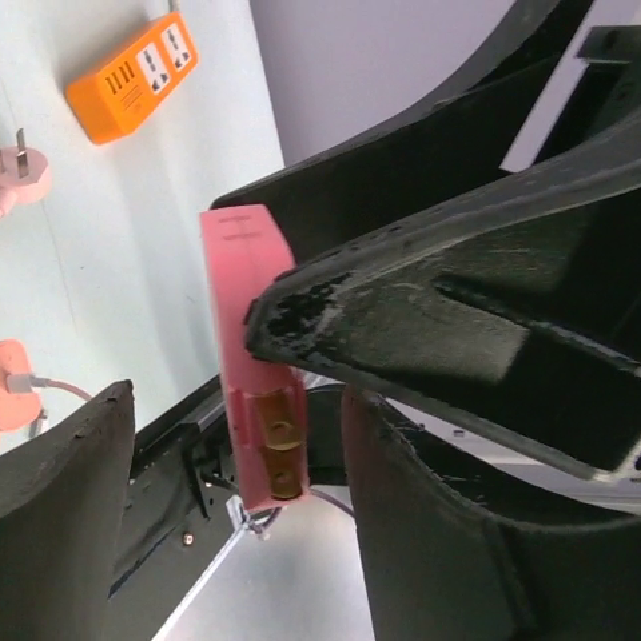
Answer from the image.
Q: is the orange power strip on the right of the claw? Reply YES or NO.
A: NO
Q: If we drive the gripper forward 20 cm, do the fingertips stop short of the point where they'd be even with the orange power strip? Reply YES or NO.
A: YES
